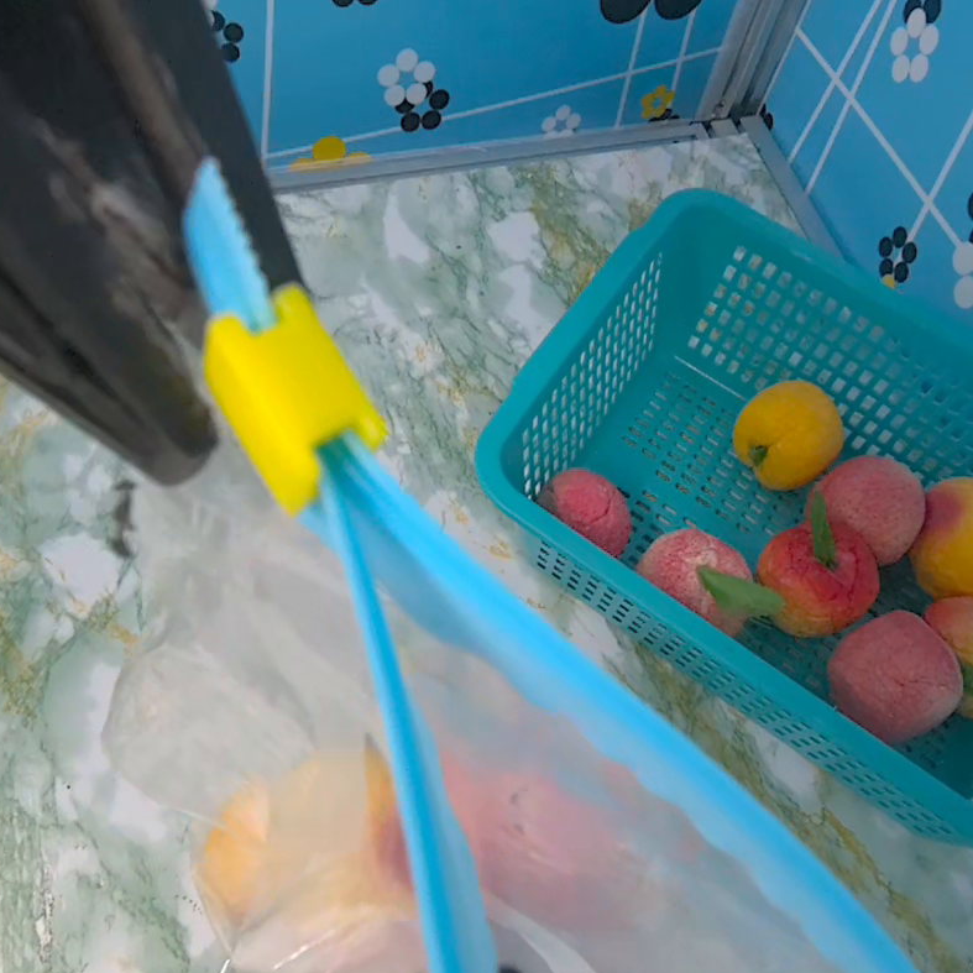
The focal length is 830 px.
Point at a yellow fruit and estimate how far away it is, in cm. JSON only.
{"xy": [790, 427], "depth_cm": 52.1}
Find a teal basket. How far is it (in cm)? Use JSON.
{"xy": [716, 308], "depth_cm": 56.5}
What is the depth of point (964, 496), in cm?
49.4
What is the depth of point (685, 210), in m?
0.526
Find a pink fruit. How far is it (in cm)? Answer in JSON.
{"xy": [889, 669], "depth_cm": 44.7}
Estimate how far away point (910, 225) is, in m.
0.599
